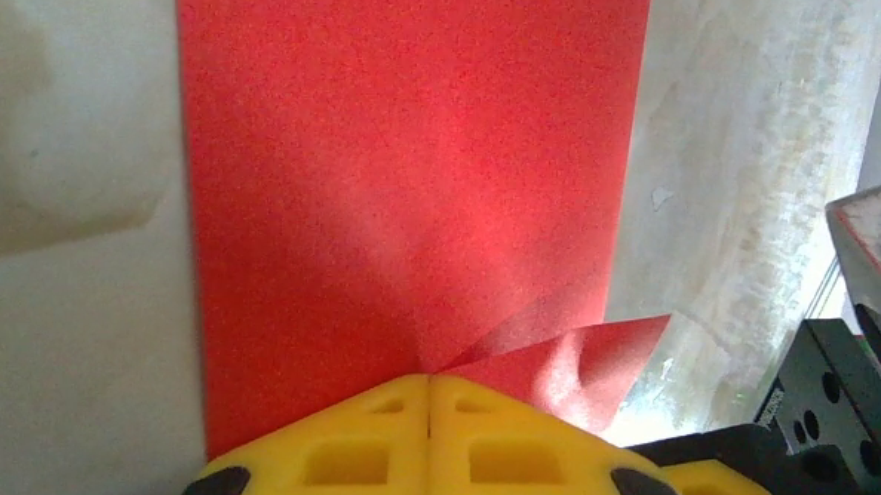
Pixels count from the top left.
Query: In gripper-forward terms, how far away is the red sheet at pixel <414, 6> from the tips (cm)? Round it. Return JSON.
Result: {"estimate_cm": 1}
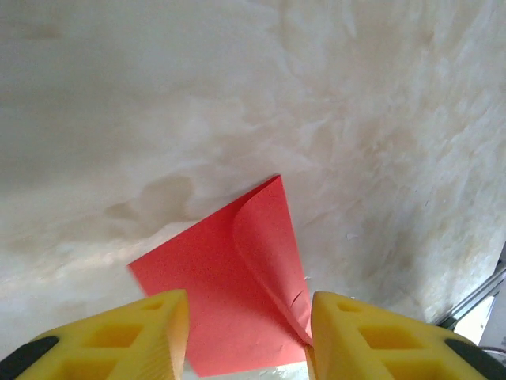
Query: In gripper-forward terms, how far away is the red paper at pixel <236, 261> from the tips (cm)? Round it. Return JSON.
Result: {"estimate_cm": 8}
